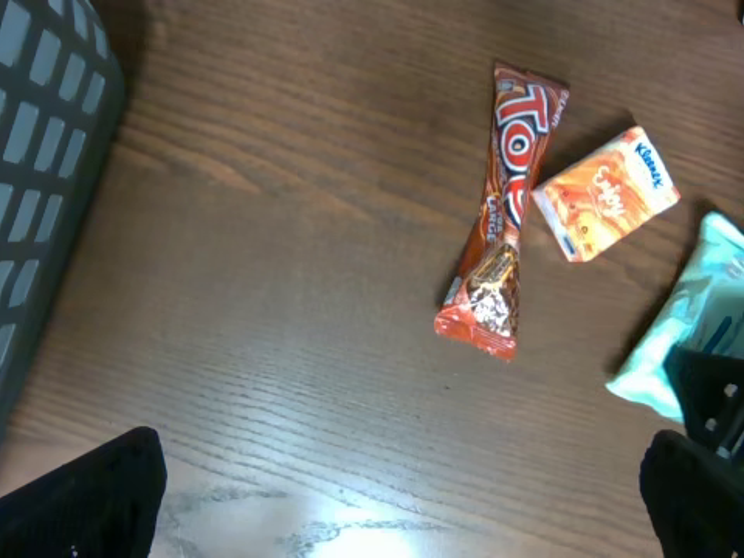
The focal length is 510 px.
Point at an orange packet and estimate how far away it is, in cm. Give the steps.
Position in the image: (599, 200)
Opposite edges: (552, 231), (660, 162)
Span in the image = √((660 − 552)² + (231 − 162)²) = 128 px
Real span ≈ 7.5 cm
Depth = focal length × real span ÷ span in the image = 510 × 7.5 ÷ 128 = 29.9 cm
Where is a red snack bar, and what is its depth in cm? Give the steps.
Position in the image: (478, 315)
Opposite edges: (473, 344), (536, 77)
Span in the image = √((536 − 473)² + (344 − 77)²) = 274 px
Real span ≈ 16.7 cm
Depth = focal length × real span ÷ span in the image = 510 × 16.7 ÷ 274 = 31.1 cm
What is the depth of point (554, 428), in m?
0.329
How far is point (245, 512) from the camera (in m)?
0.321
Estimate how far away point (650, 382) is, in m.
0.307
